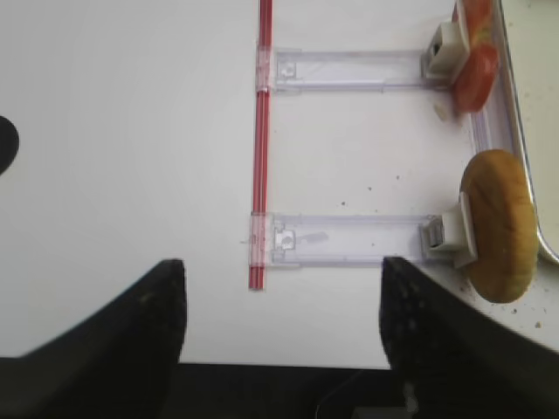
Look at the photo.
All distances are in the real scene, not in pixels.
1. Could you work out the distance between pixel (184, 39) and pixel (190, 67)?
2.8 centimetres.
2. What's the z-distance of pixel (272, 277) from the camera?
30.2 centimetres.
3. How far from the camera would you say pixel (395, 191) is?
31.7 centimetres.
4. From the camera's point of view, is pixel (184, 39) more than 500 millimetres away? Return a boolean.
False
